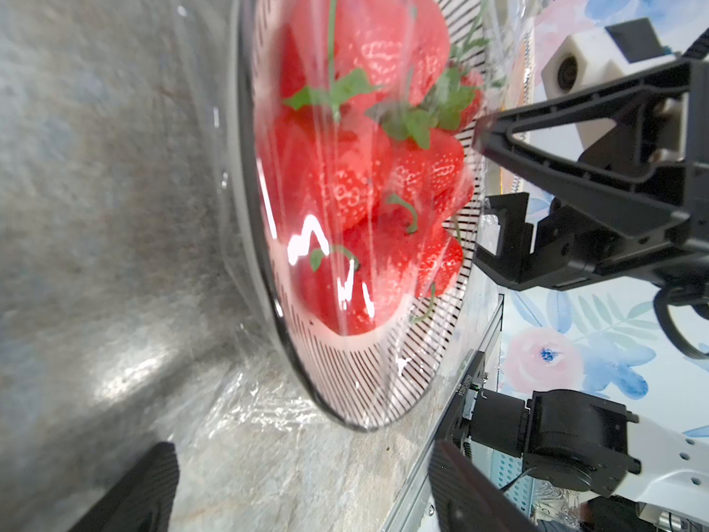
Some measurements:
Quick check: how far is the plastic wrap @ <265, 406> from pixel <46, 319>?
Answer:
80mm
what is distance between pixel <196, 349> and pixel <224, 448>
Answer:
38mm
How do pixel <511, 375> and the plastic wrap @ <265, 406> compare, which is closer to the camera?
Answer:
the plastic wrap @ <265, 406>
What's the distance to pixel <224, 448> from the camera position?
Answer:
105mm
Is distance camera to pixel <475, 138> smaller than 290mm? Yes or no?
Answer:
yes
I need to know if pixel <196, 349> is closer than 170mm to the camera. Yes or no?
Answer:
yes
What depth would a depth sensor at the camera report for pixel <98, 228>?
Answer:
67mm
Let me know the depth of pixel <46, 319>.
Answer:
60mm
